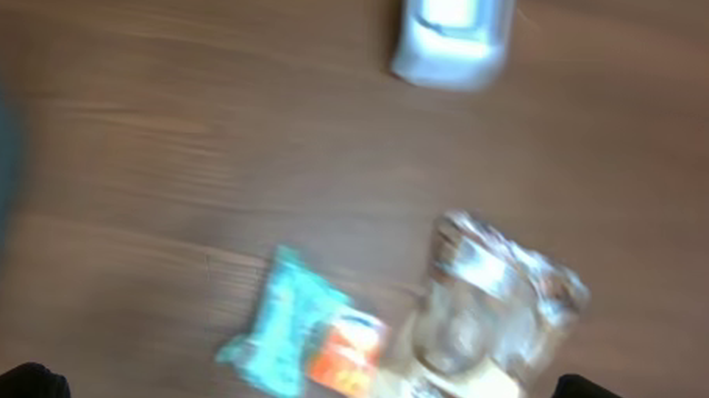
Where along the depth axis is the spot at (x=367, y=336), counting from the camera in metres?
0.470 metres
Where along the depth axis is the spot at (x=553, y=326), counting from the camera in metres?
0.547 metres
Where along the depth axis is the spot at (x=636, y=331), counting from the camera in metres?
0.569 metres
Where along the depth axis is the spot at (x=278, y=47), counting from the camera in metres?
0.544 metres
Where along the depth axis is the spot at (x=441, y=147), counting from the camera in metres?
0.563 metres
